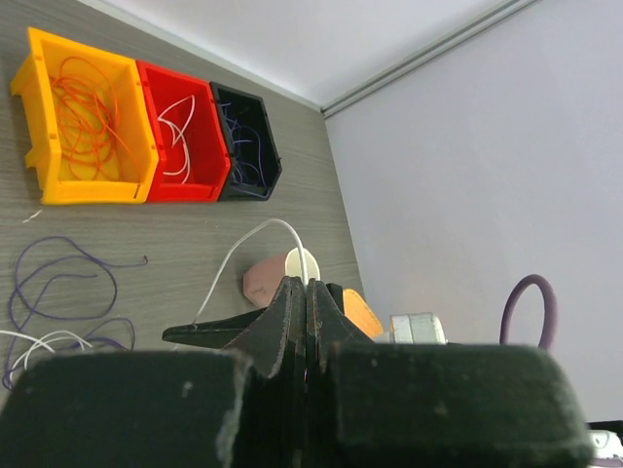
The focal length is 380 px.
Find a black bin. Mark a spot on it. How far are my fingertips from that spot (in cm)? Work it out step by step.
Where the fingertips would meet: pixel (303, 283), depth: about 14.9 cm
Black bin: pixel (256, 161), depth: about 68.7 cm
Ahead = object depth - fingertip depth = 68.7 - 14.9 = 53.8 cm
Right of the fingertips: about -9.7 cm
Down from the fingertips: about -15.2 cm
Total distance = sqrt(ahead^2 + right^2 + down^2) = sqrt(53.8^2 + (-9.7)^2 + (-15.2)^2) = 56.7 cm
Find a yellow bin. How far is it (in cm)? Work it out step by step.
Pixel: (65, 184)
Edges: (67, 40), (100, 202)
Size in the image = sqrt((100 - 67)^2 + (202 - 40)^2) = 165 px
Actual size: about 18.3 cm
Depth = focal length * actual size / size in the image = 380 * 18.3 / 165 = 42.1 cm
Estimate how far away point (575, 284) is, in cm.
71.5
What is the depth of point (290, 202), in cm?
79.7
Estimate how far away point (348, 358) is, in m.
0.03
